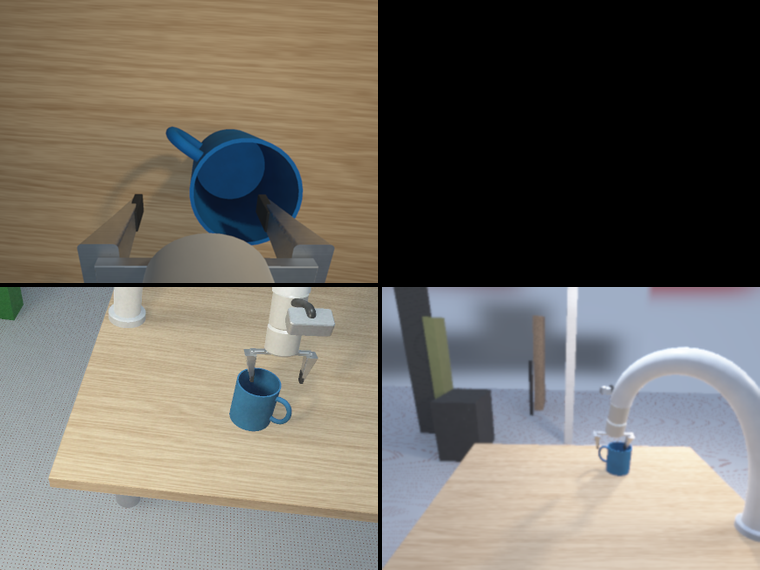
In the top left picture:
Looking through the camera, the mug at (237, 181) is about 10 inches away.
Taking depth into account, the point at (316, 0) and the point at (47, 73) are 12 inches apart.
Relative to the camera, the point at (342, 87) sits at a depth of 10 inches.
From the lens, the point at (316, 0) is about 9 inches away.
